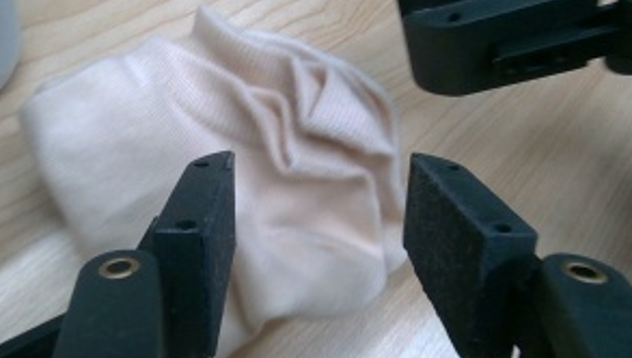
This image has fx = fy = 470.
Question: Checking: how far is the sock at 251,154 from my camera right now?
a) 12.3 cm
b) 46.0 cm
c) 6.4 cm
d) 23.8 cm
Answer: a

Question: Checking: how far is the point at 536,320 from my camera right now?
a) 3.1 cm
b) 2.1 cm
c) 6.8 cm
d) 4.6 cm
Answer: c

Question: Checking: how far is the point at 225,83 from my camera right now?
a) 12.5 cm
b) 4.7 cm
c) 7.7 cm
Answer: a

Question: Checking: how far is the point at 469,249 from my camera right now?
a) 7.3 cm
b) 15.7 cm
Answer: a

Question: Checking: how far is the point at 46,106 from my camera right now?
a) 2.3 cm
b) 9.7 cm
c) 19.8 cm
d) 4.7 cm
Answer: b

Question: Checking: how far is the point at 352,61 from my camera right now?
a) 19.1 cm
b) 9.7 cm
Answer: a

